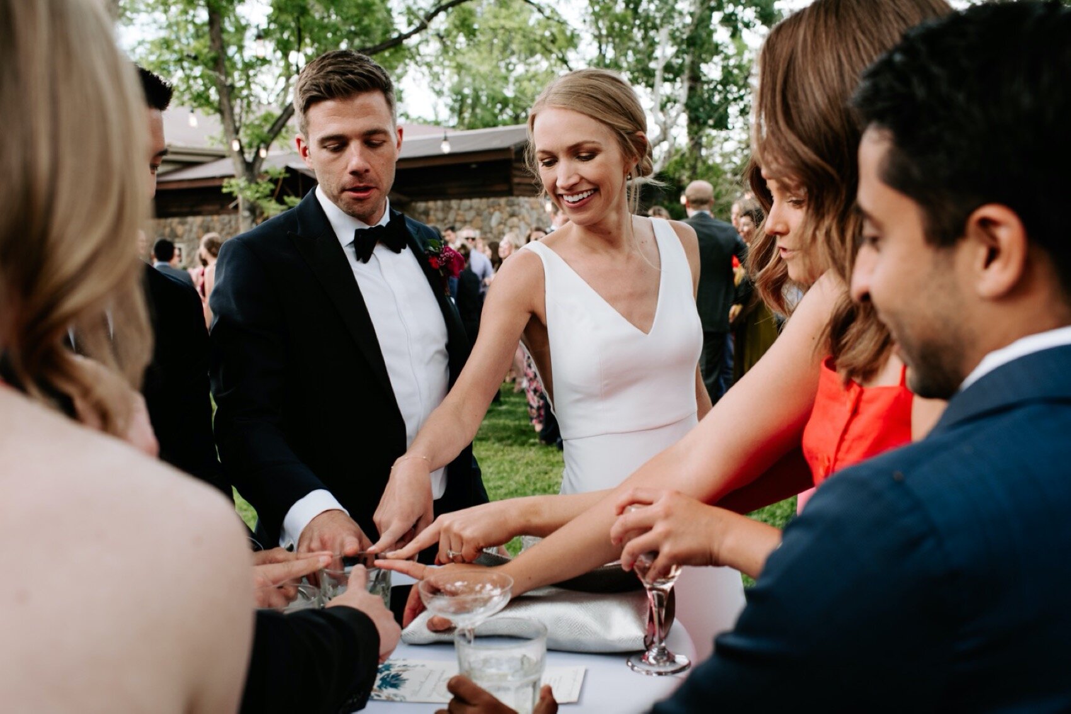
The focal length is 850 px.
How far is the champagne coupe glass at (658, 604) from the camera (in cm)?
164.1
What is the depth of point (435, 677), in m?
1.57
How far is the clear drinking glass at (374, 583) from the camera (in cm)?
168.5
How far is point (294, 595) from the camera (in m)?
1.69
